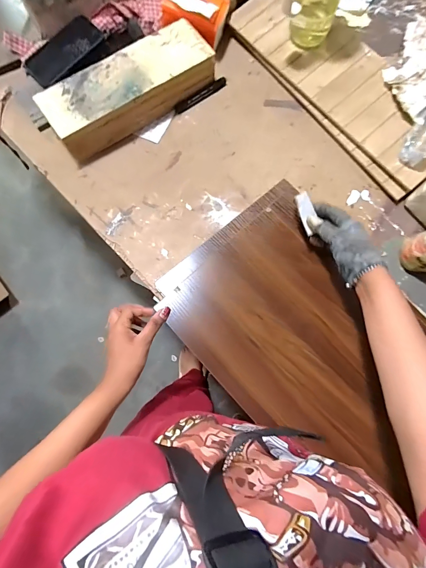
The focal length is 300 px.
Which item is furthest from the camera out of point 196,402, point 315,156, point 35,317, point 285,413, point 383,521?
point 35,317

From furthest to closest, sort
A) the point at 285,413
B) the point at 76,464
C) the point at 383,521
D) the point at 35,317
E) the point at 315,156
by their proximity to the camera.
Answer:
the point at 35,317 → the point at 315,156 → the point at 285,413 → the point at 76,464 → the point at 383,521

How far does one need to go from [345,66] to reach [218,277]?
522 millimetres

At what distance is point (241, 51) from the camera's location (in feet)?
2.227

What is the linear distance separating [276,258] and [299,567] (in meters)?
0.430

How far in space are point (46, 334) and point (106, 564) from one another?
152.2 cm

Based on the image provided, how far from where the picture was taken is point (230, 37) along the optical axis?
2.230ft

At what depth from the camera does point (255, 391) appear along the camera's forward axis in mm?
501

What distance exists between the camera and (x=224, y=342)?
51.7 cm

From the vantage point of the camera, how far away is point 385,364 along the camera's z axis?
1.209 feet

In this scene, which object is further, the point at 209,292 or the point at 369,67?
the point at 369,67

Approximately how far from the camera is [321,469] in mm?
241

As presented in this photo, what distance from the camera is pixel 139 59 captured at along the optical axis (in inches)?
22.99

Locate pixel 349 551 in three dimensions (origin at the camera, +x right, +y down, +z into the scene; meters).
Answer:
(0.083, 0.162, 0.183)

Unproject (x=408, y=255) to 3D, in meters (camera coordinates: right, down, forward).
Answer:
(0.360, -0.053, 0.555)

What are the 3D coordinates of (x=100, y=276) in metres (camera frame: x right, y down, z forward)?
(-0.531, -0.035, 1.430)

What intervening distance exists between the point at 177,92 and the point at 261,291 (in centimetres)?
43.6

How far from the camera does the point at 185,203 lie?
1.973ft

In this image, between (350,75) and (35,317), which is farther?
(35,317)

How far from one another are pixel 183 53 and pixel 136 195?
11.38 inches

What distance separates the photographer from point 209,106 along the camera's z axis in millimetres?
648

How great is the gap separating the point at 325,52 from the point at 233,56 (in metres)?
0.197

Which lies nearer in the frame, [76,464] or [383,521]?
[383,521]
